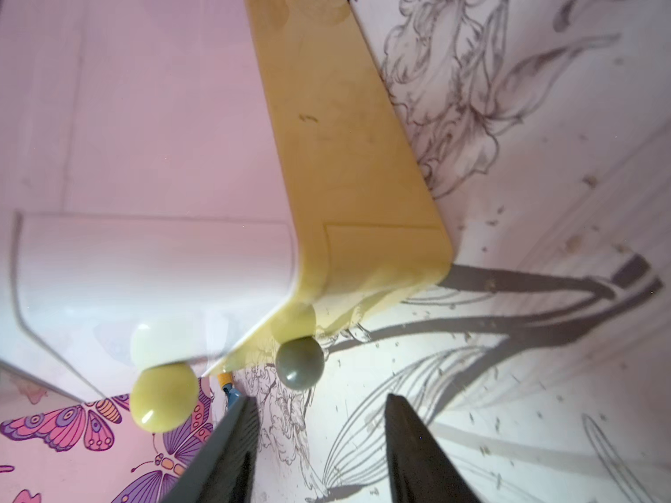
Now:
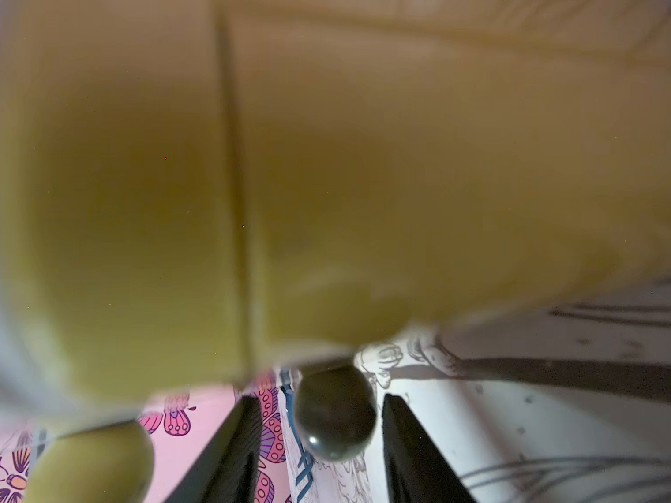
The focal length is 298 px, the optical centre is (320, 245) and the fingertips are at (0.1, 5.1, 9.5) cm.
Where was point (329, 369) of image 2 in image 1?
[301, 335]
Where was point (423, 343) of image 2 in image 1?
[350, 326]
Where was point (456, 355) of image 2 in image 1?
[367, 330]
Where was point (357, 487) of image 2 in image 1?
[297, 445]
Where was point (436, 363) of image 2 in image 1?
[357, 337]
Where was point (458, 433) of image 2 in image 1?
[366, 373]
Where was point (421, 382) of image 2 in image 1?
[347, 350]
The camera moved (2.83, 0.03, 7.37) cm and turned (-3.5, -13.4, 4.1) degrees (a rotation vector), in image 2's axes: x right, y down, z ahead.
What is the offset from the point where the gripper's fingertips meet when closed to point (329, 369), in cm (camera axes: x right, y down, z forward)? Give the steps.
Same point in image 1: (301, 335)
Lens distortion: small
Without the rotation = (301, 335) rotated by (3.5, 13.4, -4.1) degrees = (377, 315)
Disparity in y = 315 - 369 = -54 px
Pixels from centre = 315 - 245 = 70 px
Depth = (focal length * move down - pixels from centre * move ahead) / disparity = (298 * 0.03 - 70 * 7.37) / (-54) = (8.94 - 515.9) / (-54) = -506.96 / (-54) = 9.4 cm
Right of the camera ~ 0.3 cm
Down from the camera ~ 3.7 cm
From the fingertips = (right, down, depth) - fingertips = (0.3, 3.7, 9.4) - (0.1, 5.1, 9.5) = (0.2, -1.4, -0.1) cm
Is that point where the fingertips would close? maybe
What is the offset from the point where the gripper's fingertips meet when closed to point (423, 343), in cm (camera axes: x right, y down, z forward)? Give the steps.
Same point in image 1: (350, 326)
Lens distortion: small
Without the rotation = (350, 326) rotated by (3.5, 13.4, -4.1) degrees = (428, 306)
Disparity in y = 306 - 343 = -37 px
Pixels from centre = 306 - 245 = 61 px
Depth = (focal length * move down - pixels from centre * move ahead) / disparity = (298 * 0.03 - 61 * 7.37) / (-37) = (8.94 - 449.57) / (-37) = -440.63 / (-37) = 11.9 cm
Right of the camera ~ 4.1 cm
Down from the camera ~ 3.7 cm
From the fingertips = (right, down, depth) - fingertips = (4.1, 3.7, 11.9) - (0.1, 5.1, 9.5) = (4.0, -1.4, 2.4) cm
Is that point where the fingertips would close? no
